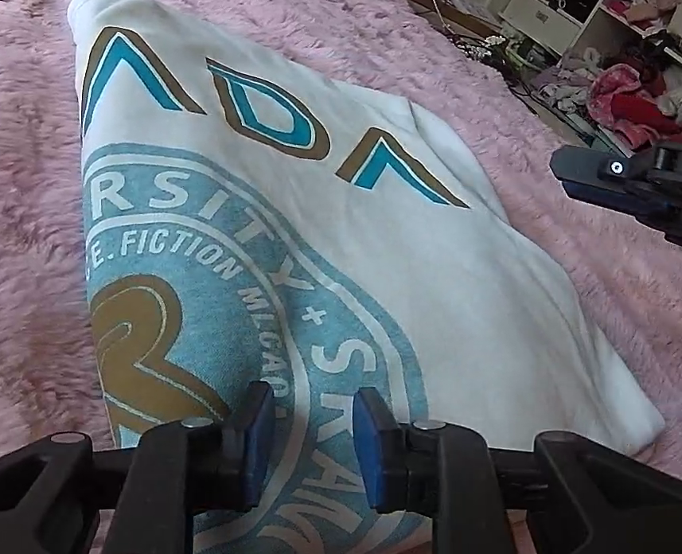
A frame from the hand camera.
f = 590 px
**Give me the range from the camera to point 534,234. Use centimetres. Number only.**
43.6

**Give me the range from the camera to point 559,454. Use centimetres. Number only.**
8.5

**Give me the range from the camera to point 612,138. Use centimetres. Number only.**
204.2

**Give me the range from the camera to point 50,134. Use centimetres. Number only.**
23.4

